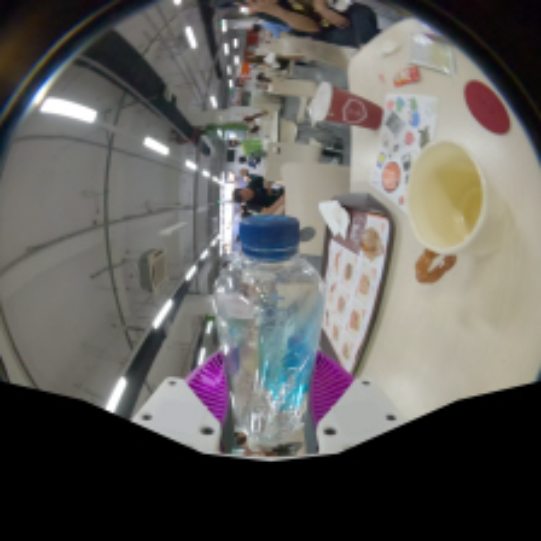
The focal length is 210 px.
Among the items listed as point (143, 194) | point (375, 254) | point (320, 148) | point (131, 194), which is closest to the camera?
point (375, 254)

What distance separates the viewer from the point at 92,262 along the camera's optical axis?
102.07 inches

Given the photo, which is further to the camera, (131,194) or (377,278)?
(131,194)

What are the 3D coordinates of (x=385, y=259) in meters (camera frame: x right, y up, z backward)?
(0.189, 0.016, -0.316)

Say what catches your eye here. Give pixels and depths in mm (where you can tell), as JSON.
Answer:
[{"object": "white table", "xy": [423, 339], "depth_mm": 224}, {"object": "clear plastic water bottle", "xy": [266, 327]}, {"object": "red-labelled container", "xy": [353, 109], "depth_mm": 274}, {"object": "pale yellow cup", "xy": [450, 194]}]

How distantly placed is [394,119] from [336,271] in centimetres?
39.6

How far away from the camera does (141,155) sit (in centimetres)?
351.0

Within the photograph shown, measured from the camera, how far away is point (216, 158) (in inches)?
284.26

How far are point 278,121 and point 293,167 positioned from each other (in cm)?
142.8

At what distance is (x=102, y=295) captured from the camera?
285.9 cm

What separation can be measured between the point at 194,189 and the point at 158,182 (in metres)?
2.27

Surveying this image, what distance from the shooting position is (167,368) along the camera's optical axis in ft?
16.46

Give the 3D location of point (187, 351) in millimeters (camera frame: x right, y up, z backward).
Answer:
(-2960, -2870, -6569)

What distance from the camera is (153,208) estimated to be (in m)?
4.59

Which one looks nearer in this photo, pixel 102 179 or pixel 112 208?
pixel 102 179

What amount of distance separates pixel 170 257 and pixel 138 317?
90.63 inches

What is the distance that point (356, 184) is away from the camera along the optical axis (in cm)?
42.9

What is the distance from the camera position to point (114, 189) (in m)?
2.95
